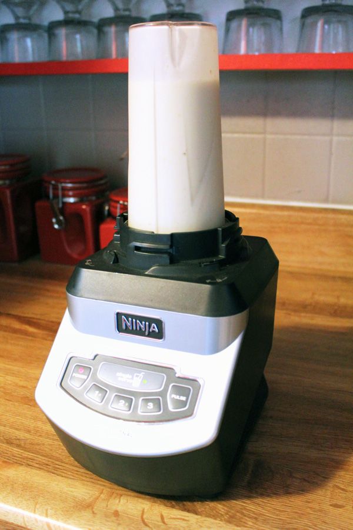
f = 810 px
Check which of the blender motor base near (x=169, y=466) and the small red jar near (x=70, y=213) is farther from the camera.
Answer:
small red jar
Check which of the canister lid near (x=75, y=182) and the blender is farther from the camera.
Answer:
canister lid
Check which of the control panel and point (x=292, y=386) is farther from the camera.
Answer:
point (x=292, y=386)
Check which of the black plastic blender housing and point (x=256, y=168) is farther from the camera.
Answer:
point (x=256, y=168)
Say the depth of point (x=122, y=138). (in millimeters) Just the number.
Answer:
1356
Can you estimate how far the blender near (x=166, y=297) is from the control panel near (x=130, y=389) (millimeters)? Just the number.
Answer:
85
Judge whether point (x=117, y=84) lies more than 3000 mm away from the camera. (Y/N)
Answer:
N
